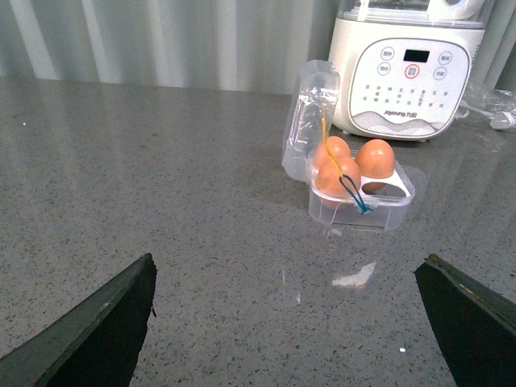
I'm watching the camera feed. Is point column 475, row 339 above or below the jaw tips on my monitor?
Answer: below
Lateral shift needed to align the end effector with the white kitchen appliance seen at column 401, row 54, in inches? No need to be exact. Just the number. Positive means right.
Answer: 7
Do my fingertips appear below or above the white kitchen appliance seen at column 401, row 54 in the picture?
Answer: below
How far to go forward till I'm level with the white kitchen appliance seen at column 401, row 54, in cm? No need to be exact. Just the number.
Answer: 40
